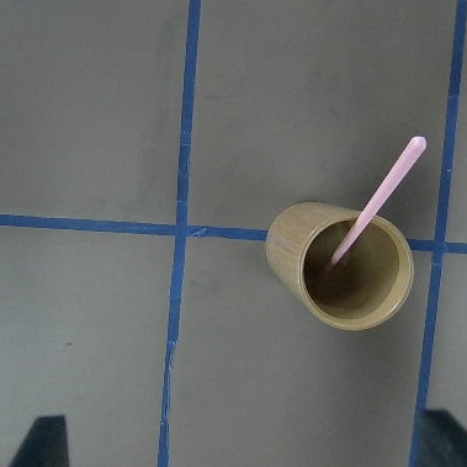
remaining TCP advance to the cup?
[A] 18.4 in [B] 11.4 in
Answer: B
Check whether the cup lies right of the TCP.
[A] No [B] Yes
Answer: B
